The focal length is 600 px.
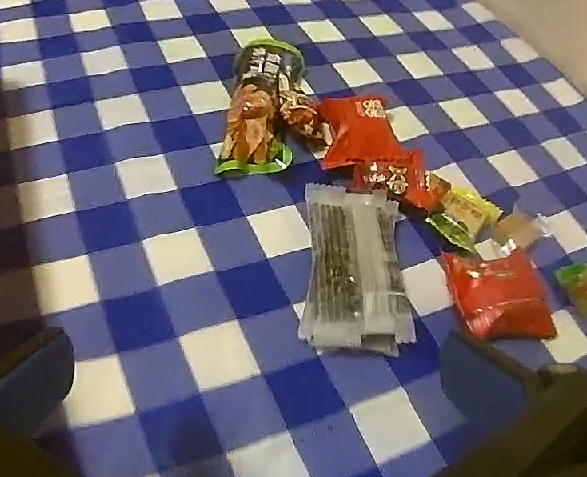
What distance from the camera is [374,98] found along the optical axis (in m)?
0.342

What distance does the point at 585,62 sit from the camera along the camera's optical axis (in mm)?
439

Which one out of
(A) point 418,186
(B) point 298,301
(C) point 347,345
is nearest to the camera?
(C) point 347,345

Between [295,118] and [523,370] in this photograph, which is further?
[295,118]

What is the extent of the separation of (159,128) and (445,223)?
0.173m

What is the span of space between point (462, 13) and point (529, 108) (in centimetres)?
13.0

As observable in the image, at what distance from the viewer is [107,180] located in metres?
0.308

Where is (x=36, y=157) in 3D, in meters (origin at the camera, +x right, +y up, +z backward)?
(-0.144, 0.044, -0.310)

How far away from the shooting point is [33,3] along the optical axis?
16.07 inches

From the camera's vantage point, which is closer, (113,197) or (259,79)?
(113,197)

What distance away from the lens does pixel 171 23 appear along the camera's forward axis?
0.414m

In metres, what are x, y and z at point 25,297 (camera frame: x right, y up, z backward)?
(-0.123, -0.029, -0.254)

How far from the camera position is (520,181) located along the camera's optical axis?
36.3 cm

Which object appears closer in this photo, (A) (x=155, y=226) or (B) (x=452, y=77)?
(A) (x=155, y=226)

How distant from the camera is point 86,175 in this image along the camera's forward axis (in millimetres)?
308

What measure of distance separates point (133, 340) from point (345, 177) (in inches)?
6.04

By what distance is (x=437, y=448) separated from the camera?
0.242m

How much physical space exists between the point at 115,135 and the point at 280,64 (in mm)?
114

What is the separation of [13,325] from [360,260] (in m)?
0.161

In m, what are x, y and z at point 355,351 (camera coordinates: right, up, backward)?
(0.028, -0.051, -0.267)

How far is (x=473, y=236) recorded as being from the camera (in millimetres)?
316

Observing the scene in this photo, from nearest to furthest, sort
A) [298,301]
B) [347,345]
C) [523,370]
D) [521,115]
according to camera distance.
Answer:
[523,370], [347,345], [298,301], [521,115]

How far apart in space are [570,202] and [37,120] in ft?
1.106
